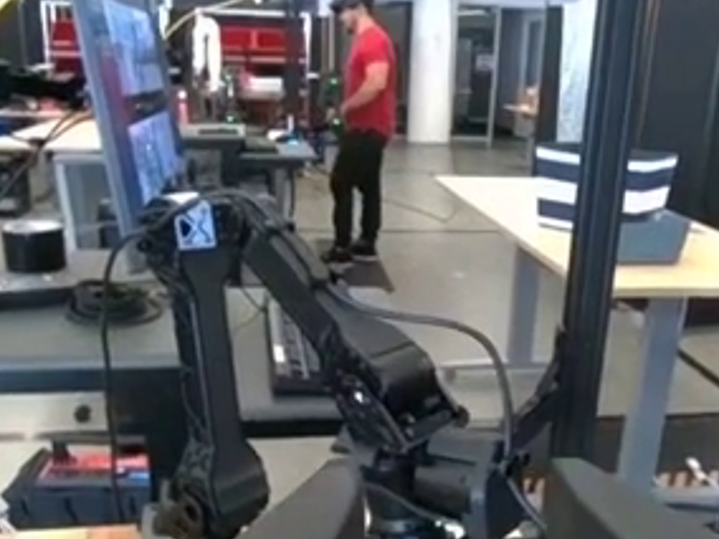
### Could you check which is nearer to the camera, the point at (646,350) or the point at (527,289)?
The point at (646,350)

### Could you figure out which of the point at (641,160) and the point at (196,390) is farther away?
The point at (641,160)

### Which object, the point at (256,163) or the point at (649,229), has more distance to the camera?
The point at (256,163)

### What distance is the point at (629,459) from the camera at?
2.50 m

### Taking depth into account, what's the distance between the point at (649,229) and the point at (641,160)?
0.33 m

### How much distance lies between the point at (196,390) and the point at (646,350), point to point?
1.95 m

